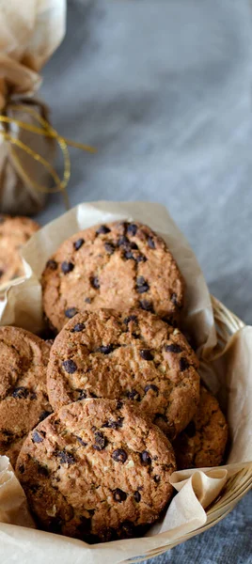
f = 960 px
What's the distance to the chocolate chip cookie at (97, 471) from the camera position (cm)? No need to be exact.
39 cm.

What's the distance to the spot at (3, 478) from the camera position (cm)? No need to be exact.
38 cm.

What's the distance to the spot at (154, 398) from the camera position (cm)? No need to be exact.
41 cm.

What's the distance to the spot at (159, 343) from the camera position (cm)? No need to be exact.
43 cm.

What's the distance to the spot at (149, 264) from the camera position (cm)? No need to be exact.
46 cm.

